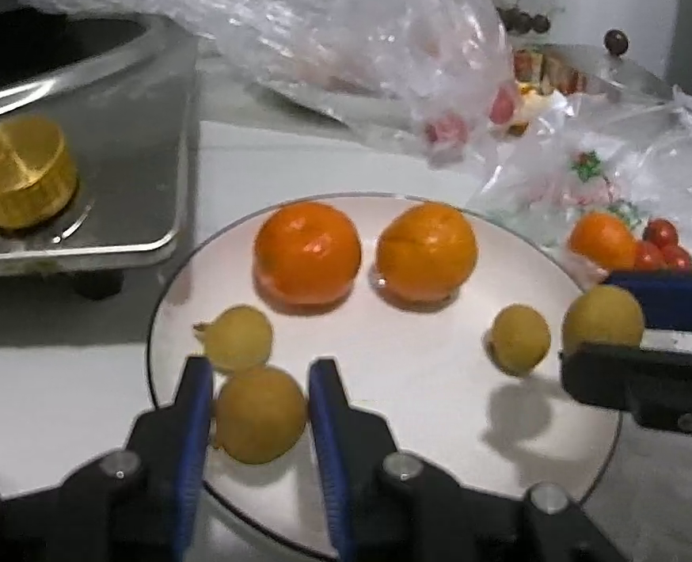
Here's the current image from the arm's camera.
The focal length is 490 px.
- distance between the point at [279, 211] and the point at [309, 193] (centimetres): 11
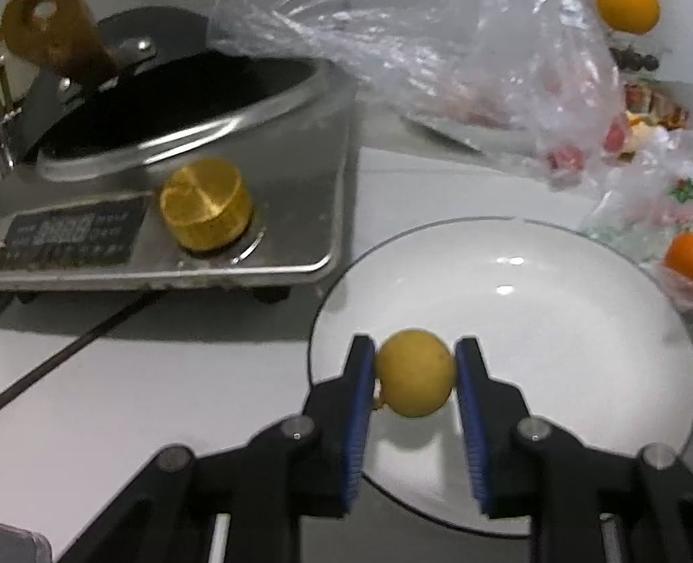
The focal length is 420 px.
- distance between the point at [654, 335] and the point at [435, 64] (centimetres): 29
